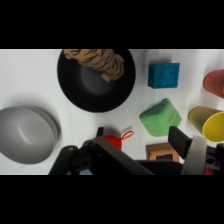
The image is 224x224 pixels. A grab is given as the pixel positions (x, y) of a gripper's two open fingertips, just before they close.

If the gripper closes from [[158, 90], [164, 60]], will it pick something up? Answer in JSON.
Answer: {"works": true}

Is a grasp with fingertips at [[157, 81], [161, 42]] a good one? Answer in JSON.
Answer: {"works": false, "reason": "finger_hits_object"}

